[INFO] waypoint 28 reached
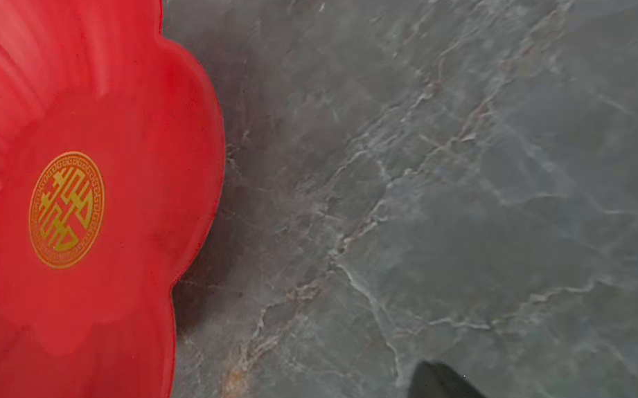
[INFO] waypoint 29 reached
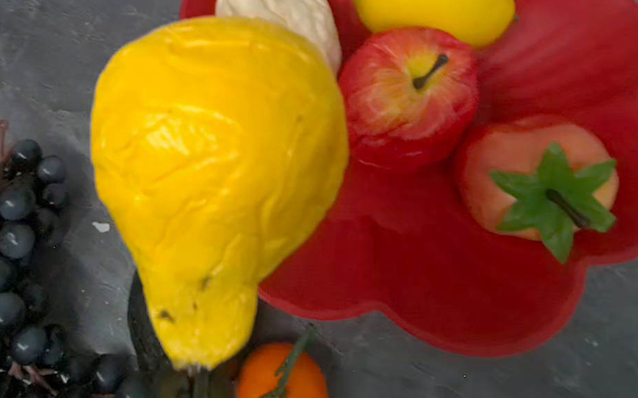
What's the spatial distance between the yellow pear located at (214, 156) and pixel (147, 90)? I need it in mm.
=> ~18 mm
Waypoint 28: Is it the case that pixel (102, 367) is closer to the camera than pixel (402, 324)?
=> no
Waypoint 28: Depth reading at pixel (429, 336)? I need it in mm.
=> ~174 mm
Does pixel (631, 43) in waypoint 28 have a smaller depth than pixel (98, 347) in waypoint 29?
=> yes
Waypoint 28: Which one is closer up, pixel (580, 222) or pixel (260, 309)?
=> pixel (580, 222)
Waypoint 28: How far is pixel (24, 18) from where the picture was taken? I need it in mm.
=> ~224 mm
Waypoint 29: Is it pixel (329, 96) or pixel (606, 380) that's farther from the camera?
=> pixel (606, 380)
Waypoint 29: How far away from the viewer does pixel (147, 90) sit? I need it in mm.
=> ~81 mm
